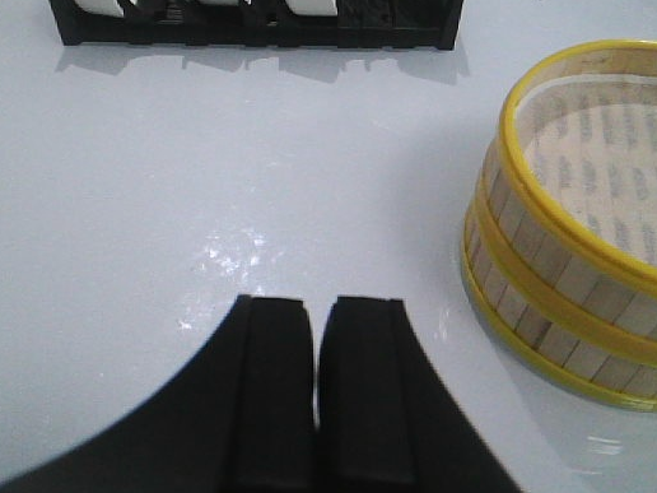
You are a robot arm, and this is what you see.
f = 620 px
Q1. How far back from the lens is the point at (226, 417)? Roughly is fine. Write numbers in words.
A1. Eight centimetres.

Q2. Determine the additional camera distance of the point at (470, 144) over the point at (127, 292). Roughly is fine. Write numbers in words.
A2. Eleven centimetres.

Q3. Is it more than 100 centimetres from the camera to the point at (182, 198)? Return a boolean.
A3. False

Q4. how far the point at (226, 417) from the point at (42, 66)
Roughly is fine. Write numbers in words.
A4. Sixty-two centimetres.

